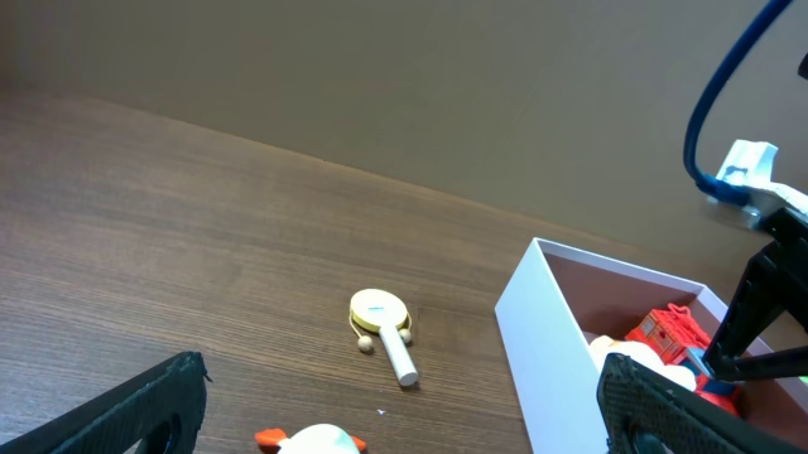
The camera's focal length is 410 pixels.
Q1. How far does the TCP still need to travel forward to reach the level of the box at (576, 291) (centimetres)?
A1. Roughly 25.7 cm.

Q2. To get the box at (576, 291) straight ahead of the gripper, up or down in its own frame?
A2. Move the gripper down.

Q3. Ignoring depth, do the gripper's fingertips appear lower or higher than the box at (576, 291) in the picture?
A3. In the picture, the gripper's fingertips appear lower than the box at (576, 291).

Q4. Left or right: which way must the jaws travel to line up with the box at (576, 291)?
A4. Right, I think.

